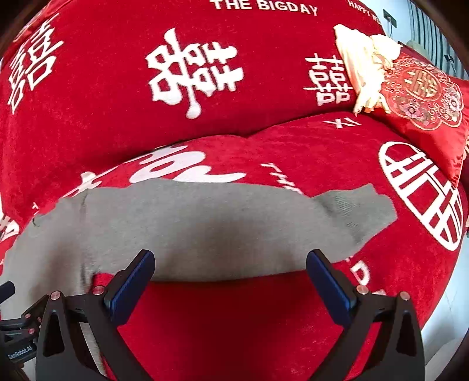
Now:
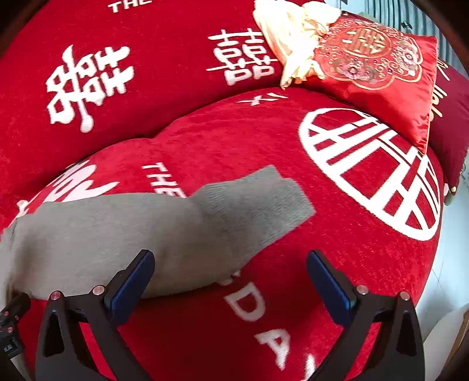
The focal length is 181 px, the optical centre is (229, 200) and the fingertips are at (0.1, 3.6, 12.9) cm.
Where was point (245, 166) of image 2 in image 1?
[352, 181]
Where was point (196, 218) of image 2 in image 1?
[323, 213]
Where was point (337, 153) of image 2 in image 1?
[404, 181]
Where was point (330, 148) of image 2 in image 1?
[399, 176]
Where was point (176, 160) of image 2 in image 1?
[287, 164]
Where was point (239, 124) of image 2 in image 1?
[336, 145]
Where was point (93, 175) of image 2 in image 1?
[205, 161]
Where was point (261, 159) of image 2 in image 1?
[361, 177]
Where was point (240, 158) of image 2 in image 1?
[347, 174]
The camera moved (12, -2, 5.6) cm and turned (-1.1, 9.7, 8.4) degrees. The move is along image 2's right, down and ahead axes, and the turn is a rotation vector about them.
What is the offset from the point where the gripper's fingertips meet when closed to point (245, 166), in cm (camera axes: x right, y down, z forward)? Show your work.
In image 1: (352, 181)
Lens distortion: too large to triangulate
Depth ≈ 20.0 cm
Right of the camera = (x - centre x) · depth / focal length = (245 - 229) · 20.0 / 181 = 1.8 cm
Down from the camera = (y - centre y) · depth / focal length = (166 - 200) · 20.0 / 181 = -3.8 cm
From the fingertips = (right, down, depth) - fingertips = (1.8, -3.8, 20.0) - (0.1, 3.6, 12.9) = (1.7, -7.4, 7.1) cm
Would closing now pinch that exact spot? no
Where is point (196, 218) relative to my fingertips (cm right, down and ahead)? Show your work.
In image 1: (323, 213)
Lens distortion: too large to triangulate
Depth ≈ 17.1 cm
Right of the camera = (x - centre x) · depth / focal length = (196 - 229) · 17.1 / 181 = -3.1 cm
Down from the camera = (y - centre y) · depth / focal length = (218 - 200) · 17.1 / 181 = 1.7 cm
From the fingertips = (right, down, depth) - fingertips = (-3.1, 1.7, 17.1) - (0.1, 3.6, 12.9) = (-3.2, -1.9, 4.2) cm
Would closing now pinch that exact spot? no
